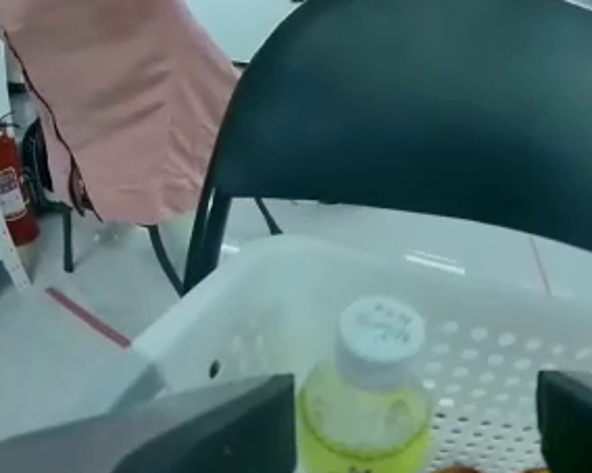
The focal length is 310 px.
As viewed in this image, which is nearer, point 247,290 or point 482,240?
point 247,290

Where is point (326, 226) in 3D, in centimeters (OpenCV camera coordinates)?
(13.0, -4.6, 140.7)

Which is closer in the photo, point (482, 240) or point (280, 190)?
point (280, 190)

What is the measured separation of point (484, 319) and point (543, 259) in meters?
1.440

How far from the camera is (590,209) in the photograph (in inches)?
5.50

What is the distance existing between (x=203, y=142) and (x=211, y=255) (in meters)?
0.626

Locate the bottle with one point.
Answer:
(359, 407)

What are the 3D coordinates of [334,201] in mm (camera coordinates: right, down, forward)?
(23, -22, 198)

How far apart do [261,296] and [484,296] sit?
0.106 m

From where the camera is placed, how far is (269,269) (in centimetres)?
15.1

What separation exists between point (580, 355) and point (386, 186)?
15.2 cm

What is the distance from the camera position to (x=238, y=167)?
208 mm

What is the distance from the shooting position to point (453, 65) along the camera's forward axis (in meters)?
0.162

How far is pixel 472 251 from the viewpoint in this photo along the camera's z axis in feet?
3.999

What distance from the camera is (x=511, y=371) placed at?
13.9 centimetres

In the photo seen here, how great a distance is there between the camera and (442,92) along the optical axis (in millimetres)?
166

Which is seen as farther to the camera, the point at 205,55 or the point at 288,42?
the point at 205,55

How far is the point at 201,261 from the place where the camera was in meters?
0.221
